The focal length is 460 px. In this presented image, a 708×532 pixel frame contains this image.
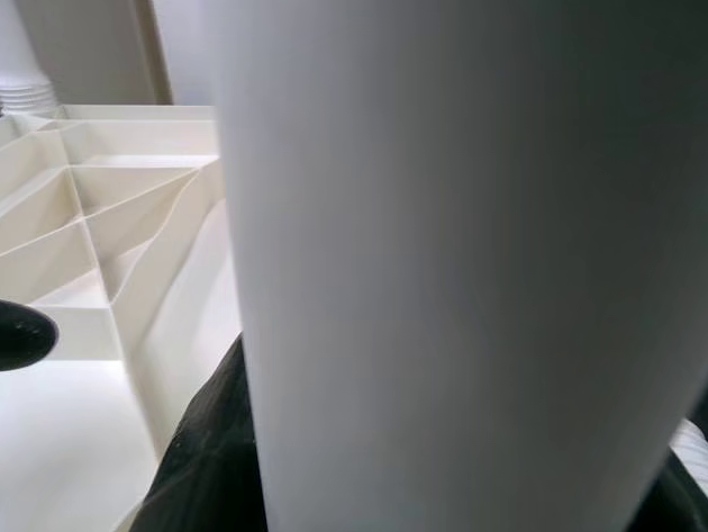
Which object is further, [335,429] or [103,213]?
[103,213]

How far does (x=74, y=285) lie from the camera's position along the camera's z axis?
0.892 ft

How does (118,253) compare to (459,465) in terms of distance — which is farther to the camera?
(118,253)

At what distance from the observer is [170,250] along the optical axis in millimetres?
304

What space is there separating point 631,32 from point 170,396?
211 mm

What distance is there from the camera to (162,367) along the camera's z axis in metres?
0.219

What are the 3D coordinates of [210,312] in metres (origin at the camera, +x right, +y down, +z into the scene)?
(-0.083, 0.027, 0.261)

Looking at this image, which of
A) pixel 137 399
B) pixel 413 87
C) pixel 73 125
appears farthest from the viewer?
pixel 73 125

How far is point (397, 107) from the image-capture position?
48 mm

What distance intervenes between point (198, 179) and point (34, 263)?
0.136 meters

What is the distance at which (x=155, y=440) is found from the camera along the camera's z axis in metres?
0.183

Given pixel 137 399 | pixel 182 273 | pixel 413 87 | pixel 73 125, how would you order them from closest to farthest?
pixel 413 87 → pixel 137 399 → pixel 182 273 → pixel 73 125

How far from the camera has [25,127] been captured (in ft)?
1.484

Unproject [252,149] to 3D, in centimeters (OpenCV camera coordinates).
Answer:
(-1.3, -1.5, 5.9)

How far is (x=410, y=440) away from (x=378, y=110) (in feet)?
0.139

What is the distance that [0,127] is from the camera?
43.2 cm

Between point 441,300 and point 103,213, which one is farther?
point 103,213

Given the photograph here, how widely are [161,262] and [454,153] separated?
280 millimetres

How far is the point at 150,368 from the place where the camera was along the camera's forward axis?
21.8cm

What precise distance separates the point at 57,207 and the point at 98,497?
26.7 centimetres

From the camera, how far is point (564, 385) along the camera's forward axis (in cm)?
5.6

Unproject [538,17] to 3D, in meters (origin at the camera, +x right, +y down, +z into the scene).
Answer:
(0.017, -0.023, 0.041)

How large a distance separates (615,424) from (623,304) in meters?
0.019
